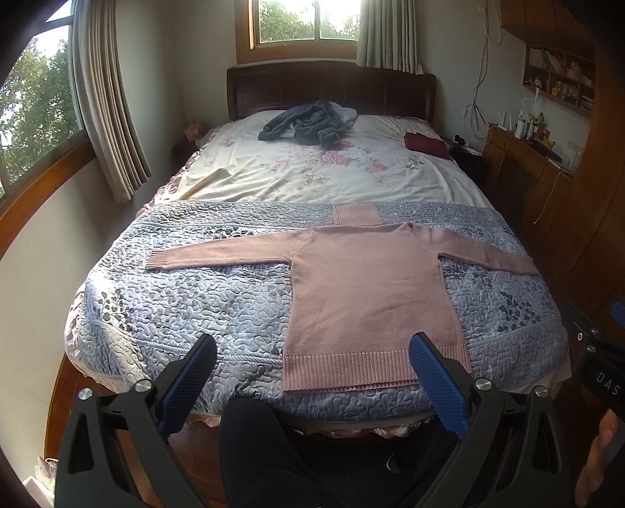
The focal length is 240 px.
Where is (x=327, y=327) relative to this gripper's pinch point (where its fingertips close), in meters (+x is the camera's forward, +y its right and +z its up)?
(0.413, 0.036, -0.107)

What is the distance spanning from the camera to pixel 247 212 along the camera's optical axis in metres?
0.880

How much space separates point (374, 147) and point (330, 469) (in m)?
1.662

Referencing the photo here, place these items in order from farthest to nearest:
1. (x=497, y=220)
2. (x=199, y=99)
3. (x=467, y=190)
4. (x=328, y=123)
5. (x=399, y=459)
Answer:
(x=199, y=99), (x=328, y=123), (x=467, y=190), (x=497, y=220), (x=399, y=459)

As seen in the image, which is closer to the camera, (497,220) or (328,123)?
(497,220)

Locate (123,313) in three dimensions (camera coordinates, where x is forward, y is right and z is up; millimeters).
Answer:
(519, -541, -137)

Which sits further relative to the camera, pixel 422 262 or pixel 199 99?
pixel 199 99

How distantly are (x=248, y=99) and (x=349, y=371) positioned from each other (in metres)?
2.125

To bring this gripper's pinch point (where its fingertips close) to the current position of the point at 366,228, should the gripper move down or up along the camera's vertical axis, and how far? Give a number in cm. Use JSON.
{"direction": "up", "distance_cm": 16.5}

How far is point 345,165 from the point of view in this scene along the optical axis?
1.157m

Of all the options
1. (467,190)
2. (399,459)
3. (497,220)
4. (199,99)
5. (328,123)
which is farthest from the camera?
(199,99)

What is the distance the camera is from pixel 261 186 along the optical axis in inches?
39.60

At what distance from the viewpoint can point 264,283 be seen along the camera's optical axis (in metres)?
0.650

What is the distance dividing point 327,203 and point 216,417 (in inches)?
32.83

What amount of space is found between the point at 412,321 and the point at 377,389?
0.616ft

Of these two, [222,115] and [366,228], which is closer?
[366,228]

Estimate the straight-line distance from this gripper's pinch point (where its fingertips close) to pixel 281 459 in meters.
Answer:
0.362

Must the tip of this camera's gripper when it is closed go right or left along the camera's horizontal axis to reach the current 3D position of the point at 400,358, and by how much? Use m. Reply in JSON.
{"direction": "right", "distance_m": 0.198}

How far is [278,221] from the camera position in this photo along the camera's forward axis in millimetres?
858

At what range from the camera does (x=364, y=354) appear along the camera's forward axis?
0.497 m

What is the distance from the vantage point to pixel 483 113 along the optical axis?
5.099 feet

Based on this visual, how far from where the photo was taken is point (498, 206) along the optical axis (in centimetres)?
178.2

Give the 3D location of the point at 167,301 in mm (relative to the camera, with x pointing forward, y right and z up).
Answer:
(572, -401, -98)

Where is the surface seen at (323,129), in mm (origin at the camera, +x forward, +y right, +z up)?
(1296, 65, 830)

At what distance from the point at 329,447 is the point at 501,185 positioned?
252.5 cm

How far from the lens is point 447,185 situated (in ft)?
3.344

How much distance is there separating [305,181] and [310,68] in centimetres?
127.8
